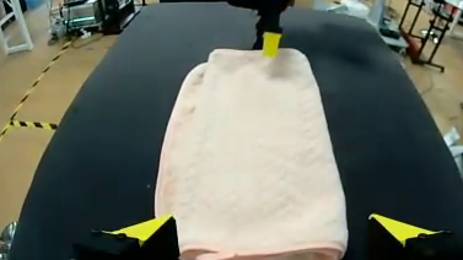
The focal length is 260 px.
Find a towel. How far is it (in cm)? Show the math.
Position in the image: (252, 149)
Endpoints: (156, 186), (331, 144)
Apparent size = √((331 − 156)² + (186 − 144)²) = 180 px
True size ≈ 21.5 cm
Distance = focal length × true size / apparent size = 260 × 21.5 / 180 = 31.1 cm
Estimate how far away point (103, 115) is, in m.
0.354
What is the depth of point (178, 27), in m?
0.561
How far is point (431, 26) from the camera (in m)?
1.767
